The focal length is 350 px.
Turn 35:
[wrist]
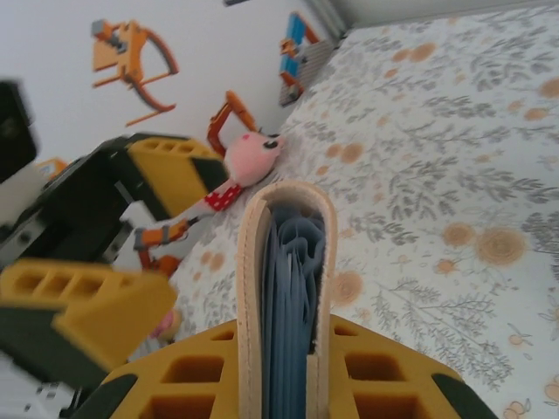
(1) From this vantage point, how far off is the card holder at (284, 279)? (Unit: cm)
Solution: 6.7 centimetres
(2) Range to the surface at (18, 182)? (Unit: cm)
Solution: 18.3 centimetres
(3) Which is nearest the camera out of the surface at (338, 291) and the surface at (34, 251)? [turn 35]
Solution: the surface at (34, 251)
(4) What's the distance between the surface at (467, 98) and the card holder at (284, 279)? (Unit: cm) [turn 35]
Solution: 48.3 centimetres
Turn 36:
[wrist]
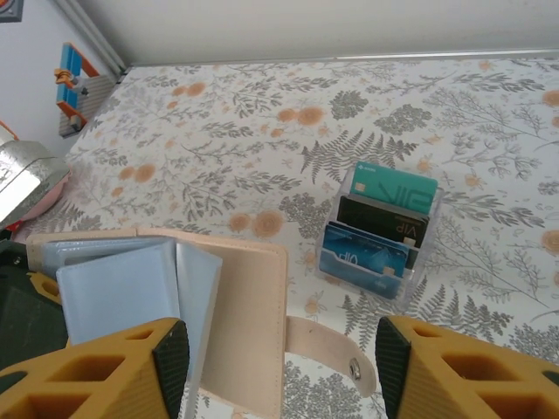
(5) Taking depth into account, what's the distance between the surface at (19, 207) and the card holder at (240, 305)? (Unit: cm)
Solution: 12.6 centimetres
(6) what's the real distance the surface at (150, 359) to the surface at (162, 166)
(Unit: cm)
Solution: 55.1 centimetres
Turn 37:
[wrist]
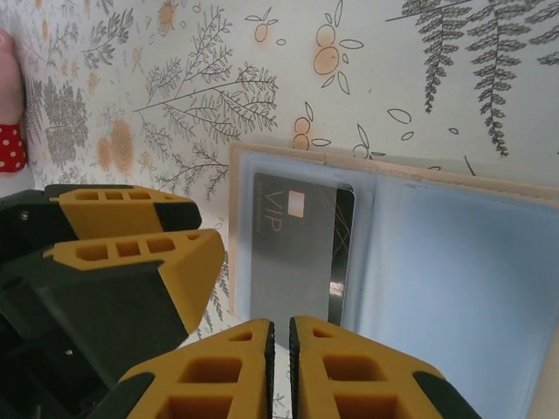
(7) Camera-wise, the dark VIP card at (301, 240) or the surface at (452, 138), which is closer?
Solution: the surface at (452, 138)
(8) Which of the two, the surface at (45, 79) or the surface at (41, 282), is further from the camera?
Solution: the surface at (45, 79)
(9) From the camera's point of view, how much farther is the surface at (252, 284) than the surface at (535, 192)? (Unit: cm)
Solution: 9.8 centimetres
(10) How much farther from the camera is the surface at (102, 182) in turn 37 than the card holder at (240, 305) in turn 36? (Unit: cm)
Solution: 12.9 centimetres
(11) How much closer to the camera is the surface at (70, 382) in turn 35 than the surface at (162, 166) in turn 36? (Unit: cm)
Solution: 43.6 centimetres
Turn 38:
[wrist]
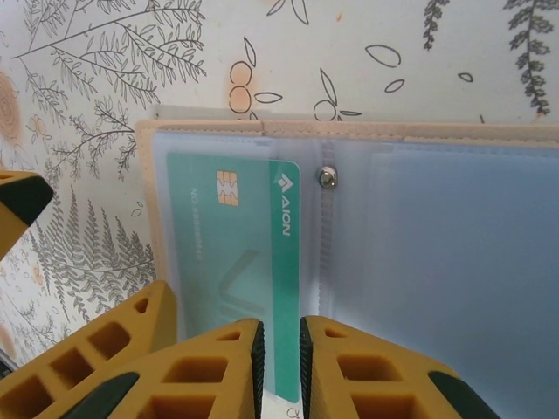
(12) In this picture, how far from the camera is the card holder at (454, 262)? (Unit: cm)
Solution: 8.8 centimetres
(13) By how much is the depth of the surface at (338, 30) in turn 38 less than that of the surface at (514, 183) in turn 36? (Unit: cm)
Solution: 29.6 centimetres
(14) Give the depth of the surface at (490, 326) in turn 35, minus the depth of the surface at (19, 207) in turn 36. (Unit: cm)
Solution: 13.8 centimetres
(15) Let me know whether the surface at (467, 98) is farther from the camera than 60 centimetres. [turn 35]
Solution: no
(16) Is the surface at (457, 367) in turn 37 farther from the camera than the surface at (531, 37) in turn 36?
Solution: no
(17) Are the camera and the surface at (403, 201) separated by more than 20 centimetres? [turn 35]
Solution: yes
